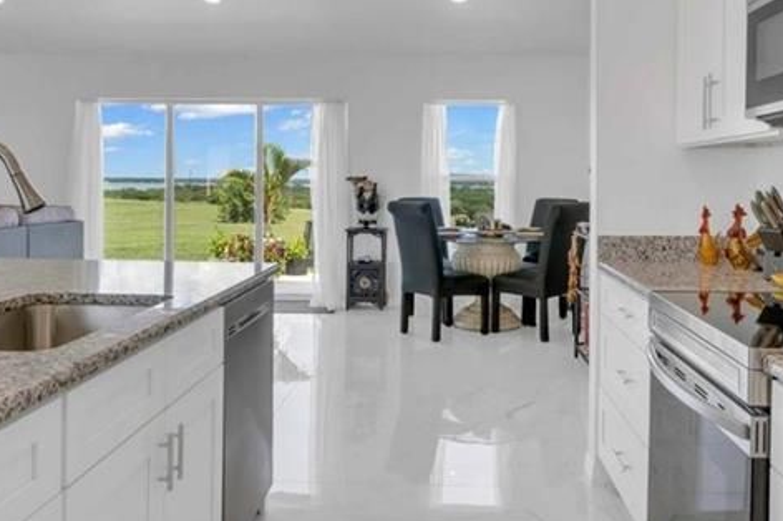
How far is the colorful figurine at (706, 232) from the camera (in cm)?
276.4
